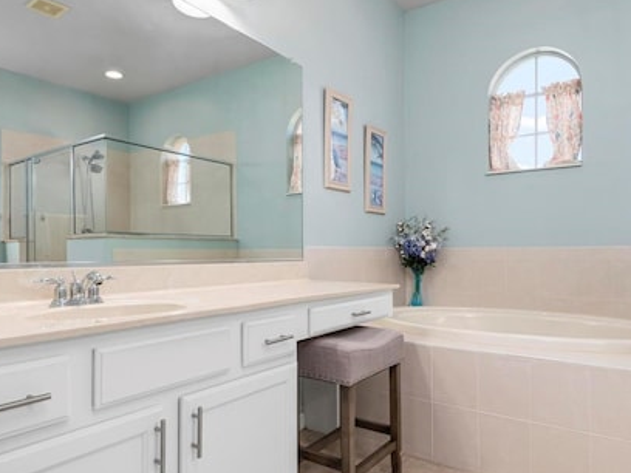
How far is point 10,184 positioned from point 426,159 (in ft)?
9.21

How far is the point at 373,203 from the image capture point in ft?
10.2

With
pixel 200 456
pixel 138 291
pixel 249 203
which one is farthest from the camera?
pixel 249 203

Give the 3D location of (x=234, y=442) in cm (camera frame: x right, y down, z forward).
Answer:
(-24, 60, 127)

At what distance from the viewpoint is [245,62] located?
2160mm

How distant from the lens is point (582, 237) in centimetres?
291

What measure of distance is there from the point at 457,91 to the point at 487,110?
0.27 meters

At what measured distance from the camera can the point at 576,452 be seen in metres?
1.78

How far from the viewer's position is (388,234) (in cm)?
330

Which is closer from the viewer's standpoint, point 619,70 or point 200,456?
point 200,456

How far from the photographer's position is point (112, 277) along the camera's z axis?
5.13 ft

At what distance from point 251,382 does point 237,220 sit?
948 millimetres

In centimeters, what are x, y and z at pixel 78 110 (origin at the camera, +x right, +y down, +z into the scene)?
(-81, -43, 153)

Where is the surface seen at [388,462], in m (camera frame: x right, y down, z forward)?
(0.34, 1.05, 2.07)

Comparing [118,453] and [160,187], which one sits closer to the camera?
[118,453]

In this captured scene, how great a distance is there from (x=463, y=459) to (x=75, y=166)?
1992mm

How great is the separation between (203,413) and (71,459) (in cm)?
34

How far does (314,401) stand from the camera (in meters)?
2.38

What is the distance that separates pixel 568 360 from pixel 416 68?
2.47 meters

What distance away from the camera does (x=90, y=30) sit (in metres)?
1.56

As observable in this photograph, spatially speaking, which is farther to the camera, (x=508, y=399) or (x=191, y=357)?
(x=508, y=399)

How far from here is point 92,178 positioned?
1561 millimetres

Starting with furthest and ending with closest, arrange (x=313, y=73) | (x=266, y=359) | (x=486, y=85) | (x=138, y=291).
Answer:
(x=486, y=85)
(x=313, y=73)
(x=138, y=291)
(x=266, y=359)
